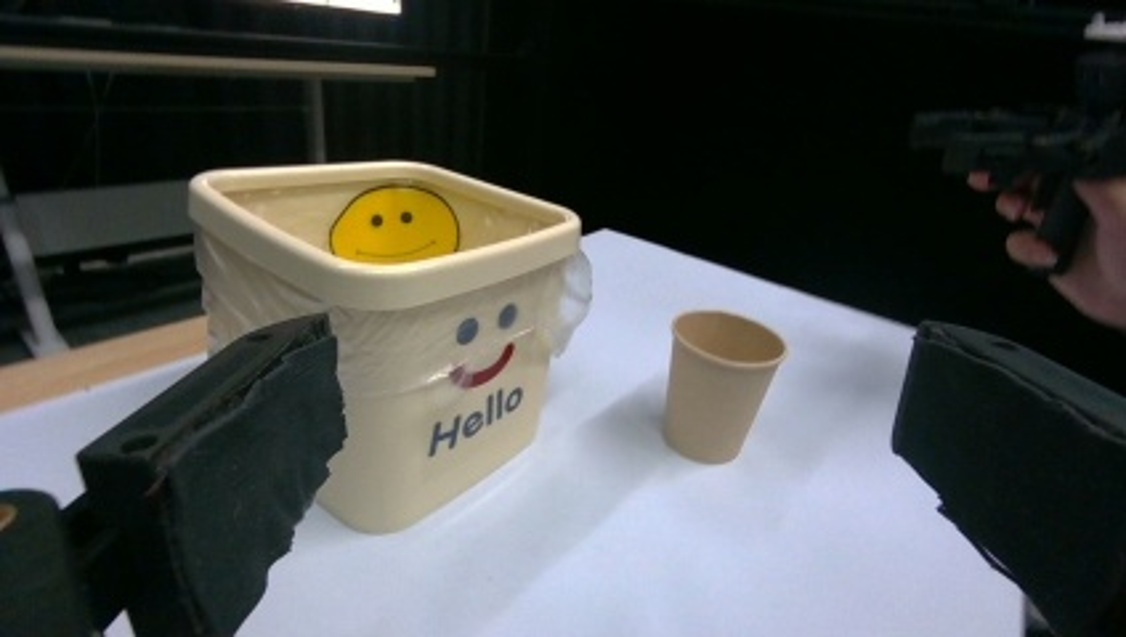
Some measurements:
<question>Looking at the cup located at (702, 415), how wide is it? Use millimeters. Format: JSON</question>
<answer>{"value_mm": 59}</answer>
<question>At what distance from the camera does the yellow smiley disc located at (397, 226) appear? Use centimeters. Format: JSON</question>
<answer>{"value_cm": 39.8}</answer>
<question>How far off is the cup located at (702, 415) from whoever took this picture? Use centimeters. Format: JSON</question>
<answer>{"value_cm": 35.7}</answer>
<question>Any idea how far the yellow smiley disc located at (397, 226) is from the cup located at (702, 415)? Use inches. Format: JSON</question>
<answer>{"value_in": 9.4}</answer>
